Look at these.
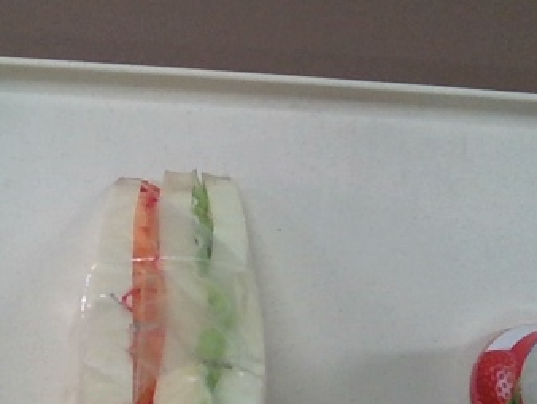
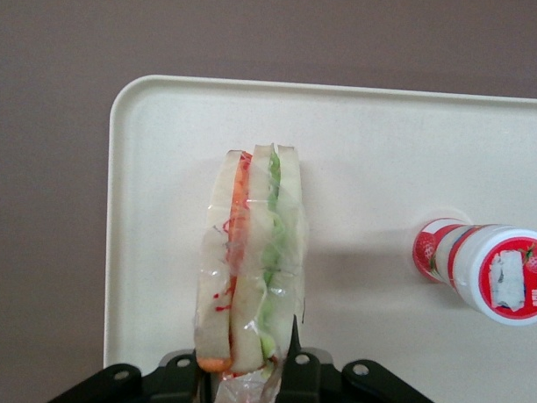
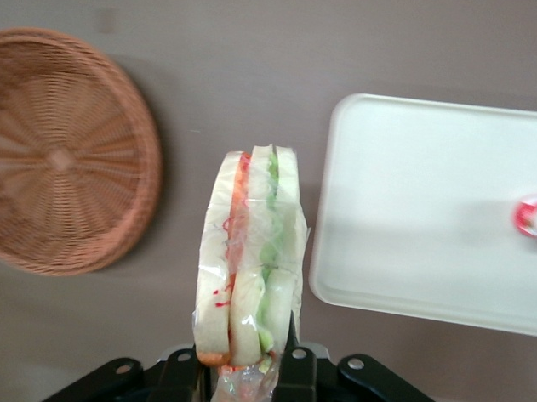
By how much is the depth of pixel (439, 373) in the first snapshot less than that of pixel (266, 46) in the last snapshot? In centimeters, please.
16.2
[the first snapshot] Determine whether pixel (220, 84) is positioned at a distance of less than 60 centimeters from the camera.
yes
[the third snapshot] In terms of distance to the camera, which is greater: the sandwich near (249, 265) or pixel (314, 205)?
pixel (314, 205)
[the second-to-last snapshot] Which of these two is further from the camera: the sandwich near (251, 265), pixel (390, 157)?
pixel (390, 157)
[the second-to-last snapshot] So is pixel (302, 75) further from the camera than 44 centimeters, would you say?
no
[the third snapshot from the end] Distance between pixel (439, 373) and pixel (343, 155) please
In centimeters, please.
9.4
